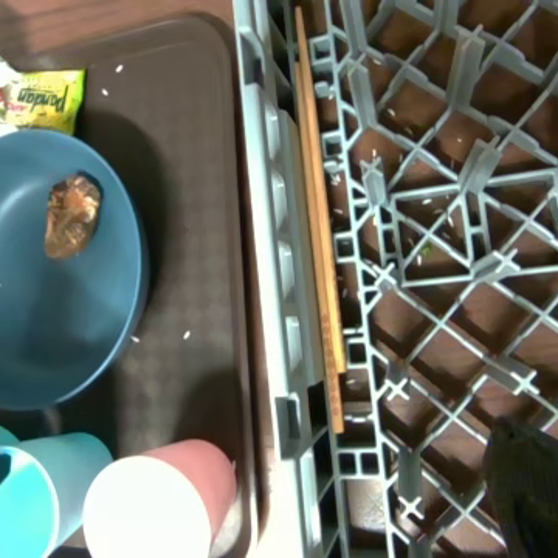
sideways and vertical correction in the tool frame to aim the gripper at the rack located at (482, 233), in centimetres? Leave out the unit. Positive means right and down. (15, 3)
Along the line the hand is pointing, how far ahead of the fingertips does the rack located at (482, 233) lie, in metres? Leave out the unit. 0.21
